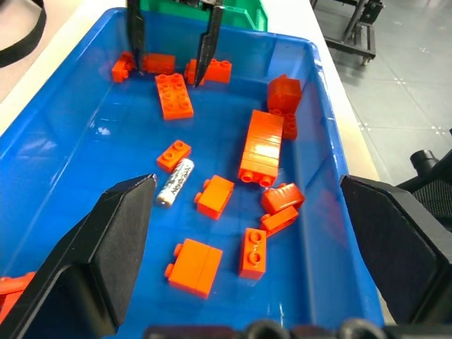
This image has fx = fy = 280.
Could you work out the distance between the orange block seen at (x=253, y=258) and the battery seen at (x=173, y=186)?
82 mm
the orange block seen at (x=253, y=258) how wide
16 mm
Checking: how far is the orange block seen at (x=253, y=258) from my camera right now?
185 mm
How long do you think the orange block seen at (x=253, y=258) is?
33 mm
